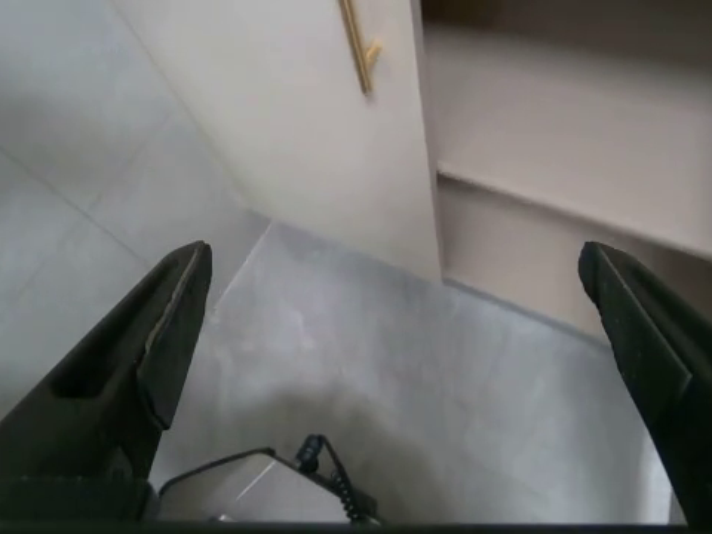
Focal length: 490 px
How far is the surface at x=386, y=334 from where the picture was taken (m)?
0.927 m
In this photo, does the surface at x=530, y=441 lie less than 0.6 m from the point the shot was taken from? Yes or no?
no
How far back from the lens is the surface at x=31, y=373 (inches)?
28.1 in
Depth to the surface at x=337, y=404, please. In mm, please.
892 mm
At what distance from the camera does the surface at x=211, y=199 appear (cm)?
89.2 cm
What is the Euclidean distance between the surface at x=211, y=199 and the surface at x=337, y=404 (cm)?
43.8 cm
